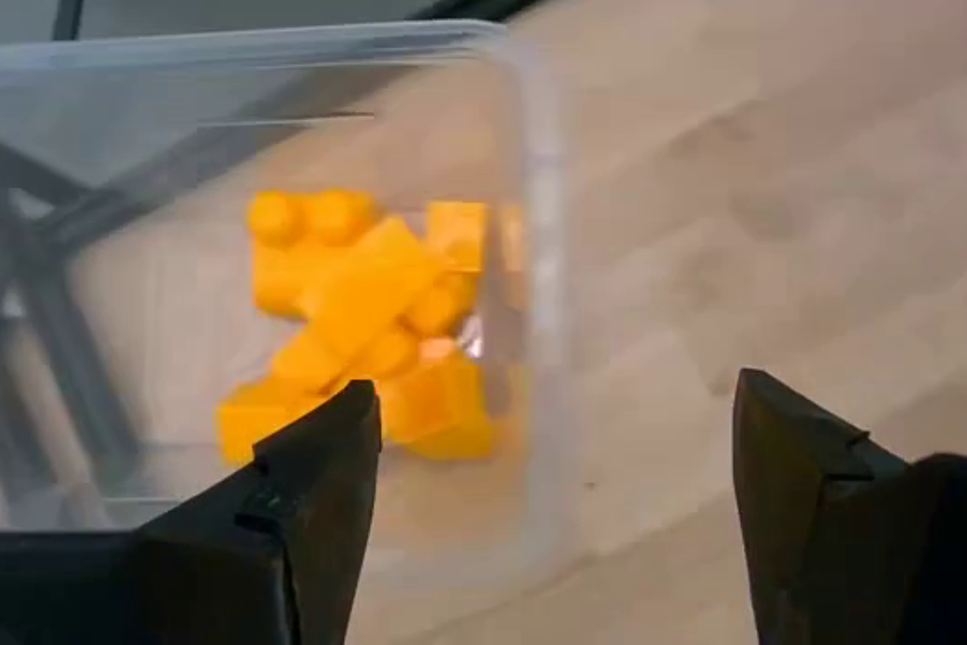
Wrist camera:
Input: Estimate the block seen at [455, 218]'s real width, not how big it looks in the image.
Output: 0.031 metres
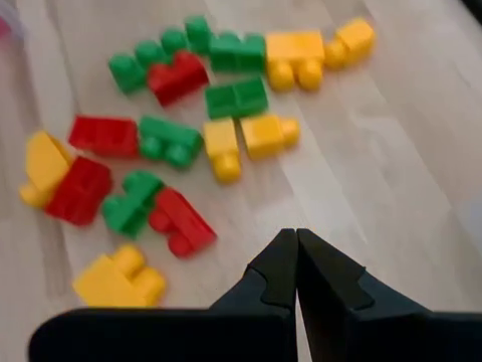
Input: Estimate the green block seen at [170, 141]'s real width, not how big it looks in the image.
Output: 0.041 metres
